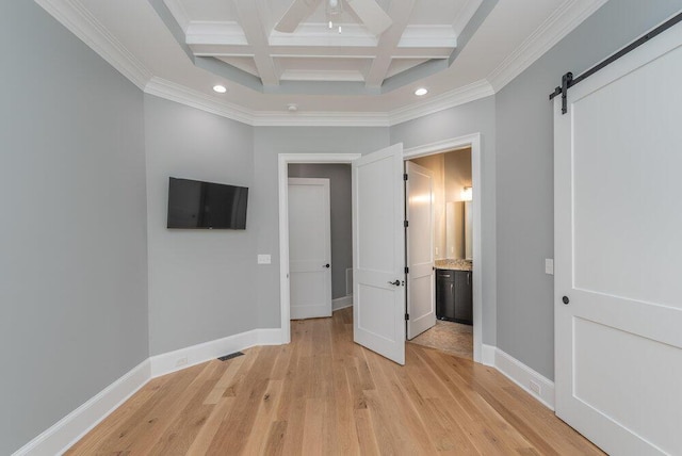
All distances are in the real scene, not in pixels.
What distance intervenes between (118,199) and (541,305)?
3.57m

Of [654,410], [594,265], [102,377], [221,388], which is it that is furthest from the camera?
[221,388]

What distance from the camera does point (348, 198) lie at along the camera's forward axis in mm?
5090

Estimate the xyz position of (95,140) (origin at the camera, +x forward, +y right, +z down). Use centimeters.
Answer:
(206, -185, -66)

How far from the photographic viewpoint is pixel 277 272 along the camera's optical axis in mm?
3457

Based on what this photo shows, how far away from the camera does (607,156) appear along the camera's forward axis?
166 centimetres

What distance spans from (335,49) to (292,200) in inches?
95.7

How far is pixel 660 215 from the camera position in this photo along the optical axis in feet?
4.62

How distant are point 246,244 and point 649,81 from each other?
3.48 metres

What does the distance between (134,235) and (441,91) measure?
11.0ft

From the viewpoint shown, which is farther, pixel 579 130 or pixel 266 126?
pixel 266 126

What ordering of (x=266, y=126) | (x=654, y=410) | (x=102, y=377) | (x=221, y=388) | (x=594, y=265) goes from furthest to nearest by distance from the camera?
(x=266, y=126), (x=221, y=388), (x=102, y=377), (x=594, y=265), (x=654, y=410)

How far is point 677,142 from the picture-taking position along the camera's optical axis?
4.41 feet

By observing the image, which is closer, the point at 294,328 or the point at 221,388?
the point at 221,388

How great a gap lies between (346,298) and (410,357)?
7.23ft

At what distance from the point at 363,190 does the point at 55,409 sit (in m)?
3.06

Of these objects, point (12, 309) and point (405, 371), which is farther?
point (405, 371)

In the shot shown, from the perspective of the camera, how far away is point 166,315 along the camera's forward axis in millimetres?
2711

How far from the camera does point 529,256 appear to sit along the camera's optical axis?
2340mm

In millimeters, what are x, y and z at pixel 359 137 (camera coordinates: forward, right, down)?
(3523, 240, -1159)

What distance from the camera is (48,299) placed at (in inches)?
66.2

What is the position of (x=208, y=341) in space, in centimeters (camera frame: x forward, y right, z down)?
(298, -145, 124)

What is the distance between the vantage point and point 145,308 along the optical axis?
257cm
